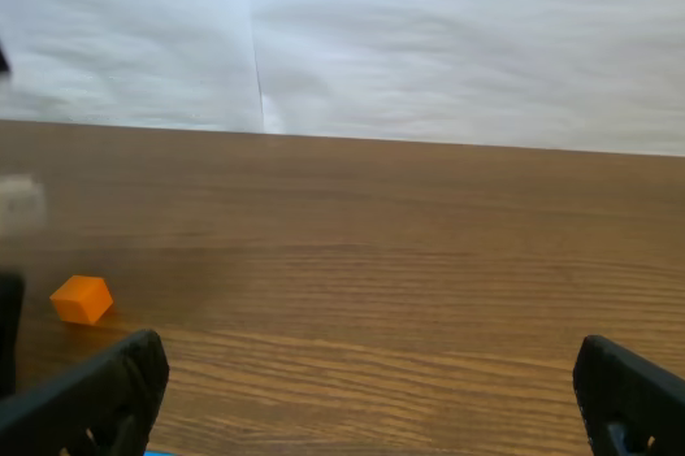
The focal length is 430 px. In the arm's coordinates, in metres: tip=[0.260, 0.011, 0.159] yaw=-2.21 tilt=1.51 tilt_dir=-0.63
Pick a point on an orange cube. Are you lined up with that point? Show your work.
Orange cube: at (81, 300)
Going straight down, the gripper lands: below the image
Offset right in the image ≈ -0.219 m
Offset up in the image ≈ 0.169 m
Image right, in the arm's axes = (cos(yaw), sin(yaw)) = (cos(-2.21), sin(-2.21)) = (-0.597, -0.803)
Image up, in the arm's axes = (-sin(yaw), cos(yaw)) = (0.803, -0.597)
Move = offset right × image right + offset up × image up = -0.219 × (-0.597, -0.803) + 0.169 × (0.803, -0.597) = (0.266, 0.075) m
Goal = tip + move = (0.260, 0.011) + (0.266, 0.075) = (0.526, 0.086) m
Distance to move = √(0.266² + 0.075²) = 0.276 m
Lined up (within 0.02 m)? 0.276 ≥ 0.02, so no
